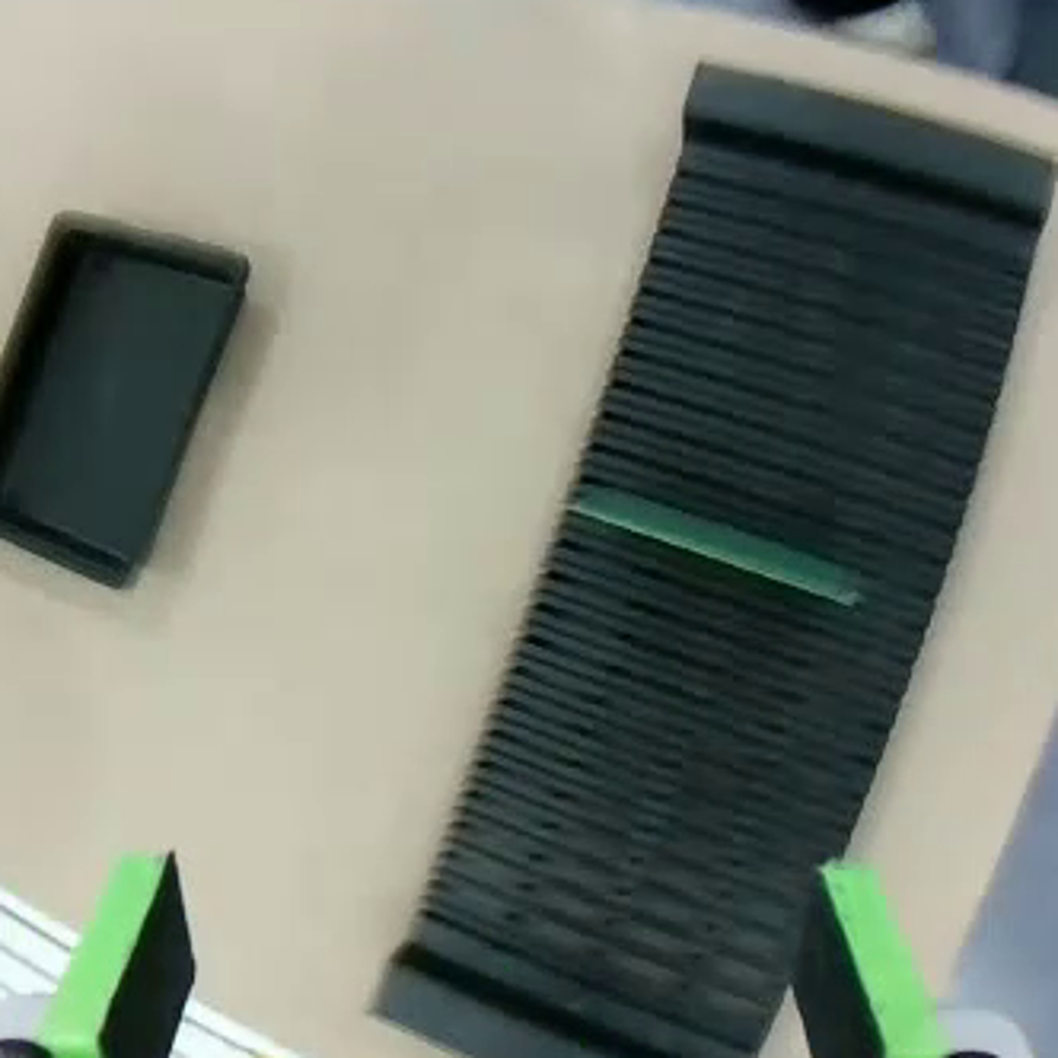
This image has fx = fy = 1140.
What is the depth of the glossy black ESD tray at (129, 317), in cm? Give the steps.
Actual size ≈ 18.9 cm
Edges: (39, 556), (156, 236)
Size in pixels = sqrt((156 - 39)^2 + (556 - 236)^2) = 341 px
Depth = focal length * actual size / size in pixels = 1140 * 18.9 / 341 = 63.2 cm
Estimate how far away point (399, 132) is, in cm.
59.1
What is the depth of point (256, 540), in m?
0.597
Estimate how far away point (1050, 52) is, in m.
1.164
